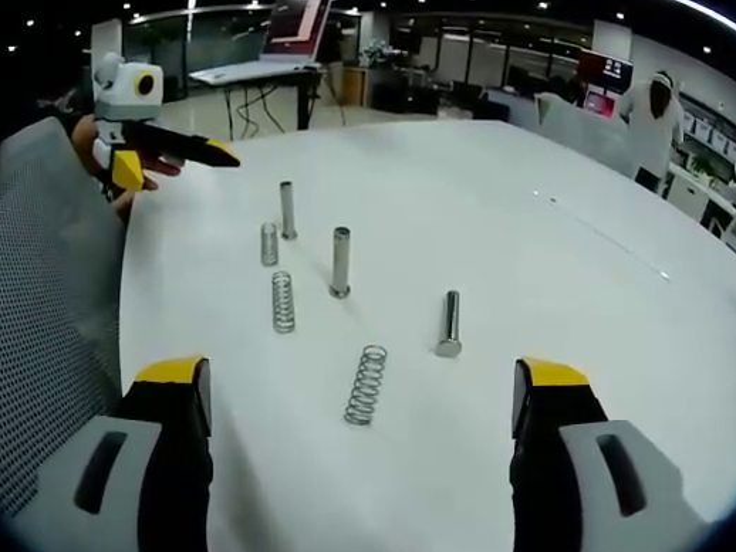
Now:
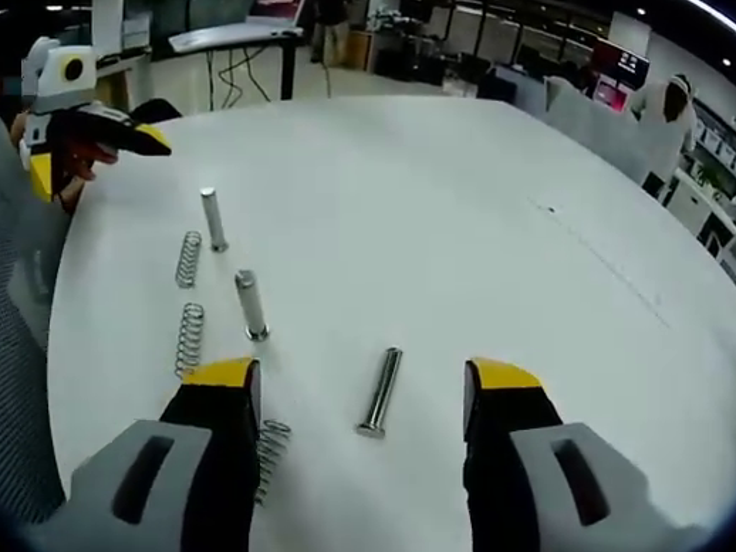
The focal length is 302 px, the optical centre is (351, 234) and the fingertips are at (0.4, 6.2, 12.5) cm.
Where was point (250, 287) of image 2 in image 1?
[345, 241]
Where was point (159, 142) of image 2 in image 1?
[229, 155]
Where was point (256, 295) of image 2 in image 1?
[348, 249]
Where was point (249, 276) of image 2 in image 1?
[345, 230]
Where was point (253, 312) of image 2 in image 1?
[342, 268]
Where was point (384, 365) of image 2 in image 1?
[448, 303]
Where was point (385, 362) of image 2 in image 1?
[448, 300]
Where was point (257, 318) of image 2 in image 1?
[344, 275]
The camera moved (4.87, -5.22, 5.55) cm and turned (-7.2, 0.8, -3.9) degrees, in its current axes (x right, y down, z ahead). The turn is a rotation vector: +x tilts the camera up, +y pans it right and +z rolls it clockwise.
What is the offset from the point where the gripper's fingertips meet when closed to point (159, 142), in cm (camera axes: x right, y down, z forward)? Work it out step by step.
In image 1: (229, 155)
Lens distortion: too large to triangulate
Depth by eye ≈ 24.1 cm
Right of the camera ≈ -18.6 cm
Down from the camera ≈ -8.9 cm
From the fingertips = (right, down, depth) − fingertips = (-18.6, -8.9, 24.1) − (0.4, 6.2, 12.5) = (-19.0, -15.1, 11.6) cm
Between the fingers? no
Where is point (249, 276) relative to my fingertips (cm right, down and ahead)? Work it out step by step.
In image 1: (345, 230)
Lens distortion: small
Without the rotation = (345, 230) rotated by (7.2, -0.8, 3.9) degrees = (342, 191)
Parallax in x = 342 − 249 = 93 px
Pixels from centre = 342 − 351 = -9 px
Depth = (focal length × move right − pixels from centre × move ahead) / parallax = (302 × 4.87 − (-9) × 5.55) / 93 = (1470.74 − (-49.95)) / 93 = 1520.69 / 93 = 16.4 cm
Right of the camera ≈ -5.8 cm
Down from the camera ≈ 2.4 cm
From the fingertips = (right, down, depth) − fingertips = (-5.8, 2.4, 16.4) − (0.4, 6.2, 12.5) = (-6.2, -3.8, 3.9) cm
Between the fingers? no
